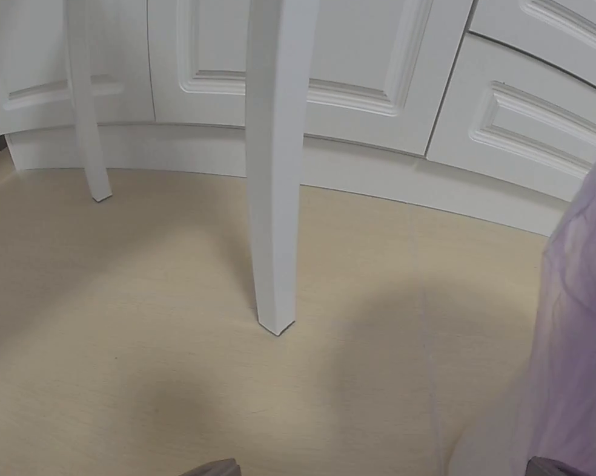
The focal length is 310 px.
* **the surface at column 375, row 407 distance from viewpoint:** 22 cm
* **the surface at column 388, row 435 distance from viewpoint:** 20 cm
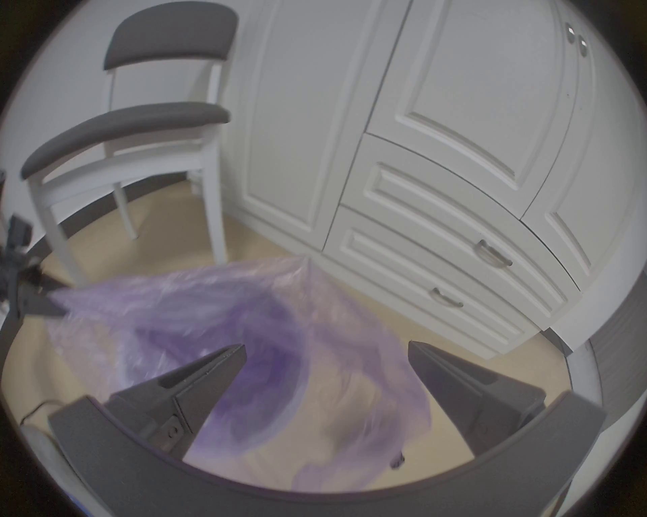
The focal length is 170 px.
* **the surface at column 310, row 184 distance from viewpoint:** 45 cm
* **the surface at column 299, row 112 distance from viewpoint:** 35 cm
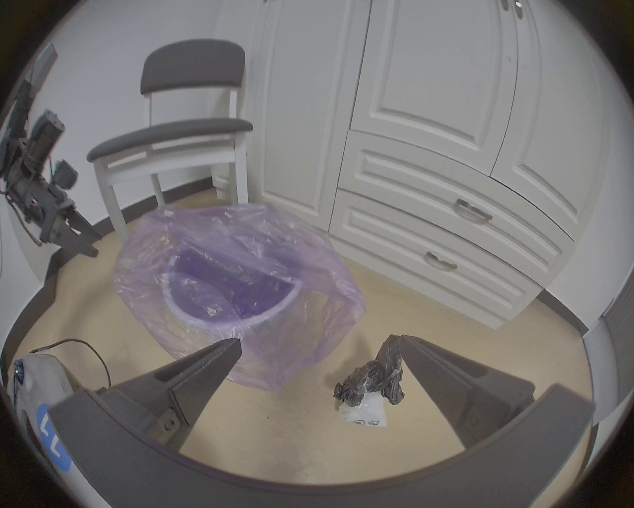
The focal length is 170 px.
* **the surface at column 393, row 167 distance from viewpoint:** 41 cm
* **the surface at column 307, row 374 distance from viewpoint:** 34 cm
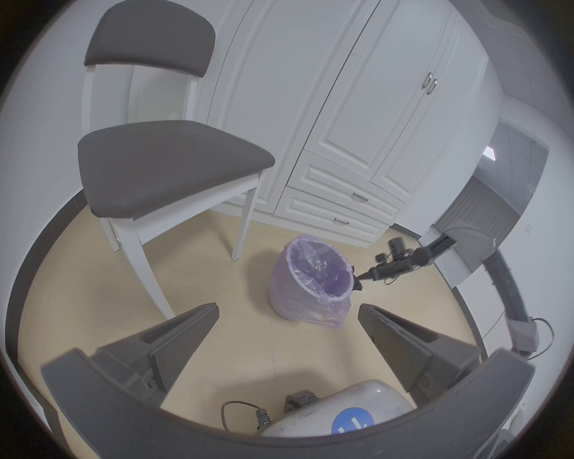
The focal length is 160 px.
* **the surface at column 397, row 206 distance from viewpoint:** 85 cm
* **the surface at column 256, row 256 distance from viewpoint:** 68 cm
